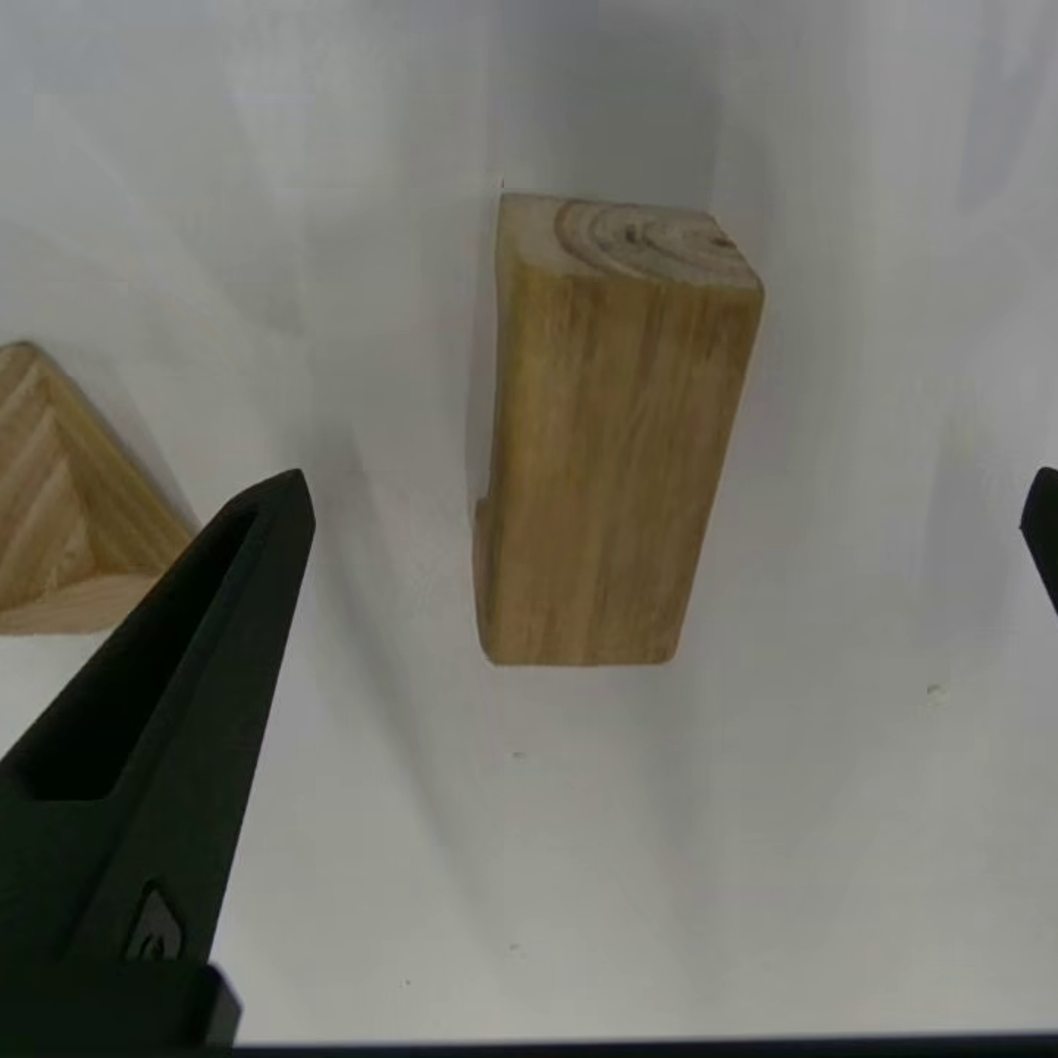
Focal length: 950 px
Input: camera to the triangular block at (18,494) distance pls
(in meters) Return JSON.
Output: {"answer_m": 0.128}
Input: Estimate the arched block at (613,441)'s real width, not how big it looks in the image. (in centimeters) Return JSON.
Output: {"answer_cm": 3.0}
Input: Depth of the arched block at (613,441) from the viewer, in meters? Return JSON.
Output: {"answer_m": 0.119}
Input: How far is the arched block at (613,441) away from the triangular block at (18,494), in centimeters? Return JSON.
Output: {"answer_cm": 8.1}
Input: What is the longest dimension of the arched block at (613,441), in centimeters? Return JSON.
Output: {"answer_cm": 6.6}
